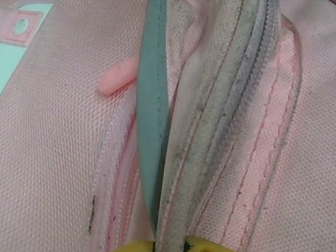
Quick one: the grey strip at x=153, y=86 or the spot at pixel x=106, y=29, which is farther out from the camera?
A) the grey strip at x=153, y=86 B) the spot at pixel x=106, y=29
B
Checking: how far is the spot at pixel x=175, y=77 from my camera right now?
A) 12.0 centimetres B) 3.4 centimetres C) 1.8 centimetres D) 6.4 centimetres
A
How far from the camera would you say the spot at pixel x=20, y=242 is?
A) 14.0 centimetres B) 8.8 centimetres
A
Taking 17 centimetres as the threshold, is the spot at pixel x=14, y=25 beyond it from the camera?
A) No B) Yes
B
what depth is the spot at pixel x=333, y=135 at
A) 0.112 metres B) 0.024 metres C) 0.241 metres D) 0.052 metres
A
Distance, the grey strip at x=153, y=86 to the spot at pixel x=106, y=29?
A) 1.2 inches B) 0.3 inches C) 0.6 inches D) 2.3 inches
D
